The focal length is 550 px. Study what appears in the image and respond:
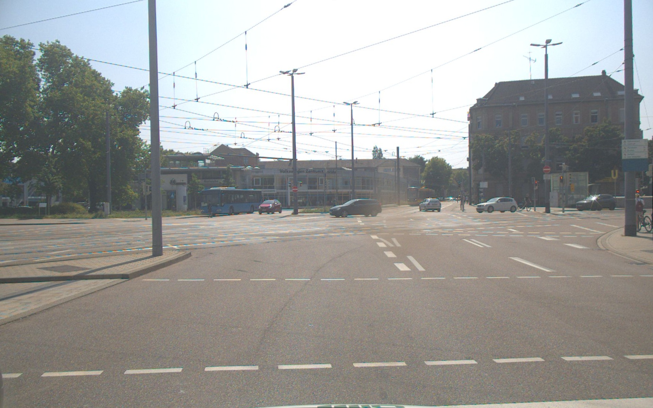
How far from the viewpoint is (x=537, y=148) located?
78426 millimetres

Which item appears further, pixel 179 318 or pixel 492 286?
pixel 492 286

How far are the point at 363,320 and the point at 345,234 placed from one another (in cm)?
1593

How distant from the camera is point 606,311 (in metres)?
7.81

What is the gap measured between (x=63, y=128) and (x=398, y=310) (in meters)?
70.5

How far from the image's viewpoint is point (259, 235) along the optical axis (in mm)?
24004

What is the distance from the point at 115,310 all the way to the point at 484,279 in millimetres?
6929

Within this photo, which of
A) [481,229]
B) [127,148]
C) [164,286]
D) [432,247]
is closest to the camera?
[164,286]

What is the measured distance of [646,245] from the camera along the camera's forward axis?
1791 centimetres

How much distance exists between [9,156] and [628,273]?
72.8 meters

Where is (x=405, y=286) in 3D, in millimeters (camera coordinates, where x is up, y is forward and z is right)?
(-1520, 10196, 1366)

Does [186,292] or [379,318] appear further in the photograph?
[186,292]

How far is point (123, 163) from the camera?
71.0m

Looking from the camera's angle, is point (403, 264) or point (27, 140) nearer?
point (403, 264)

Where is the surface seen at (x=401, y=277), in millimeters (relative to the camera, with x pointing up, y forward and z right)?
(-1519, 11439, 1443)

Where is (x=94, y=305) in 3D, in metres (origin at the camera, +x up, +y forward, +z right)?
(-1.44, 7.91, -3.42)

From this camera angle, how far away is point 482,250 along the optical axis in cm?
1703

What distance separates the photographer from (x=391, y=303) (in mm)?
8469

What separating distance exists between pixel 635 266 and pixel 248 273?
939 centimetres

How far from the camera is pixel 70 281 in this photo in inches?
414

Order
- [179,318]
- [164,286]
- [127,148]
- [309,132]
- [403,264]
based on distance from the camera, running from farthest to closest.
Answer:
1. [127,148]
2. [309,132]
3. [403,264]
4. [164,286]
5. [179,318]

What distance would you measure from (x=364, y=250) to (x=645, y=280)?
8097 mm

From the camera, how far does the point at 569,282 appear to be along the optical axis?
10833mm
